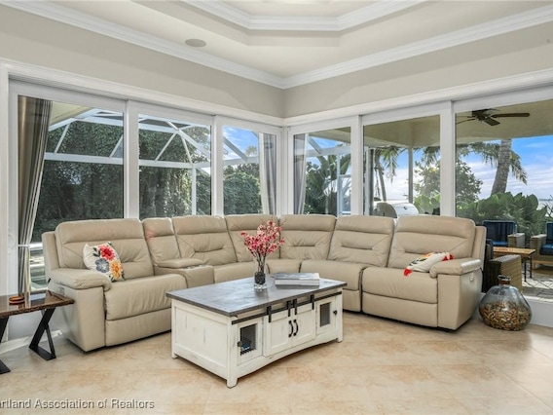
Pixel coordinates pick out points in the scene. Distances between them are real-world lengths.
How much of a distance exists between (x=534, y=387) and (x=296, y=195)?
12.4ft

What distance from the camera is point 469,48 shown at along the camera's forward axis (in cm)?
391

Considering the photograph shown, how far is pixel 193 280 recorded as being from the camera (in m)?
3.56

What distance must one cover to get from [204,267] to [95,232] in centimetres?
103

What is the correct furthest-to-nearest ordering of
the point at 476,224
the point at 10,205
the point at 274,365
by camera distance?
the point at 476,224 → the point at 10,205 → the point at 274,365

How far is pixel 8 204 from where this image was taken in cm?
334

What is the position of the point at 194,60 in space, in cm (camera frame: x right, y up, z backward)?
(-95, 170, -457)

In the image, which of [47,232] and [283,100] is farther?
[283,100]

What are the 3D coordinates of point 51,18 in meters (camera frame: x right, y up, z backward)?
(-1.99, 1.66, -3.51)

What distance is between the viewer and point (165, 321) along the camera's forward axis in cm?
337

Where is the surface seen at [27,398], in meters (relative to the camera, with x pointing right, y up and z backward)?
(-1.46, -1.12, -2.34)

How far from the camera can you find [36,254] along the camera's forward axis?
11.7ft

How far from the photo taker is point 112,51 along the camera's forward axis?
390cm

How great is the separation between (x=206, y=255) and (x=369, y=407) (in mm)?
2580

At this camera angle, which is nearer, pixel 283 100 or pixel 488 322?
pixel 488 322

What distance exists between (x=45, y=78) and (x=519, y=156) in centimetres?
448

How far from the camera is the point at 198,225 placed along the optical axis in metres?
4.38

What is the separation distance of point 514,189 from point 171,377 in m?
3.54

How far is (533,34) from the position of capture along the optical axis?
3527 mm

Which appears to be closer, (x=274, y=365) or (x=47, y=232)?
(x=274, y=365)

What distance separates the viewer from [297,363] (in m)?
2.77

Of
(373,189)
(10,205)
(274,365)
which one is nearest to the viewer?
(274,365)

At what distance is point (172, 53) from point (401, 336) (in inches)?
147
